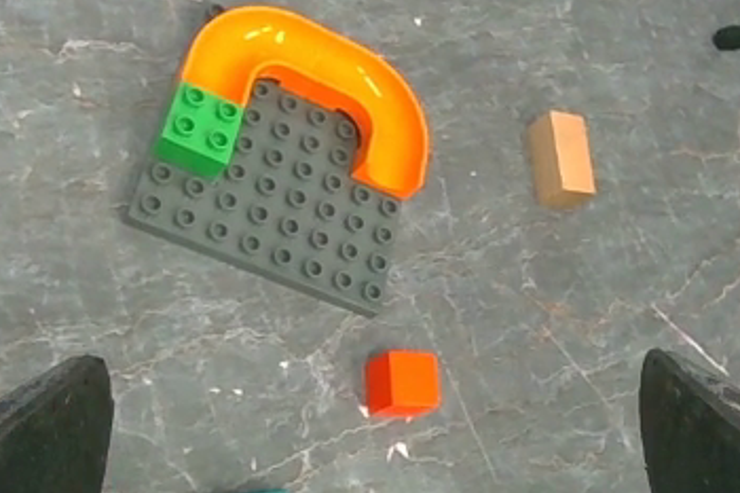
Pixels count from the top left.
1. I'm curious how wide the green brick near 204,121 is. Tell me briefly.
That'd be about 0.032 meters.
2. What distance separates the grey baseplate from the camera? Tell me briefly.
About 0.431 meters.
3. How far away does the green brick near 204,121 sit from the point where this was shot? Tell me briefly.
Roughly 0.404 meters from the viewpoint.
